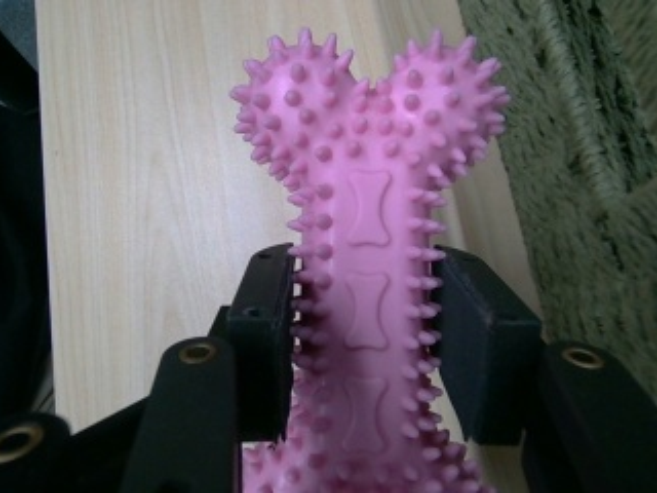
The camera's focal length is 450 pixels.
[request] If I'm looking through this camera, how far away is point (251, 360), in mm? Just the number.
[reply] 69
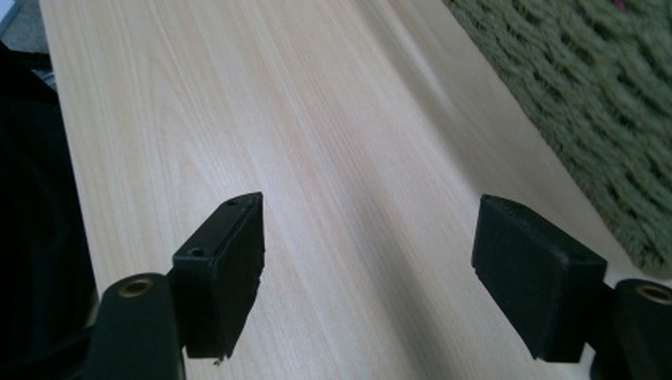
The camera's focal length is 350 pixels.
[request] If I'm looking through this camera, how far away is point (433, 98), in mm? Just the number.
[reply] 182
